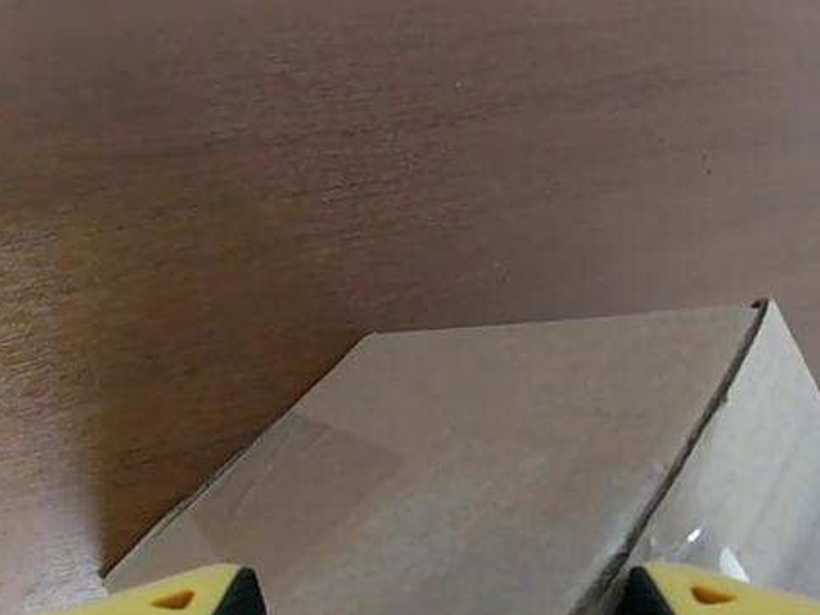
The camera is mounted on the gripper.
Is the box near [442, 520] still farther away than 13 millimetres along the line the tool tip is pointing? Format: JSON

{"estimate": true}

